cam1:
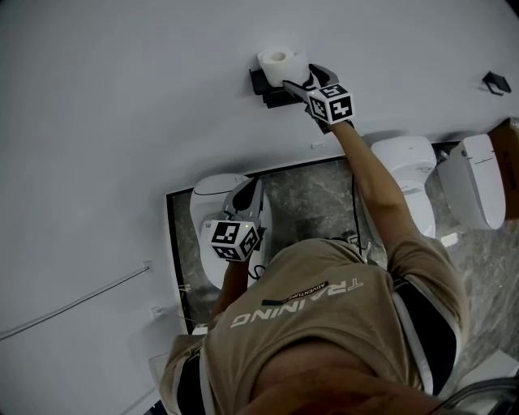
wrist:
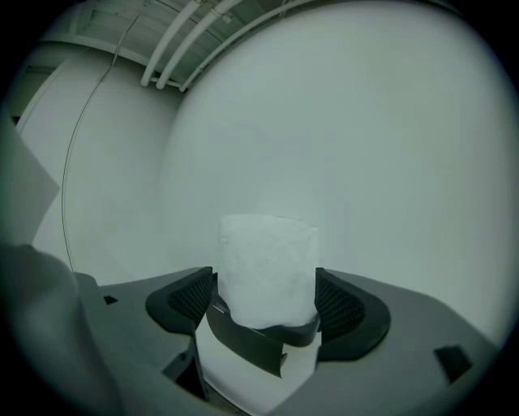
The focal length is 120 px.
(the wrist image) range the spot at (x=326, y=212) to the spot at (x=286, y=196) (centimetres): 6.4
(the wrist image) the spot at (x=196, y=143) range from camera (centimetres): 42.4
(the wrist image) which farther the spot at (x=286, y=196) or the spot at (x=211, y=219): spot at (x=211, y=219)
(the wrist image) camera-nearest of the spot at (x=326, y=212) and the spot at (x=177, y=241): spot at (x=326, y=212)
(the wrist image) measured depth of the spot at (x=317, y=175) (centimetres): 16.0
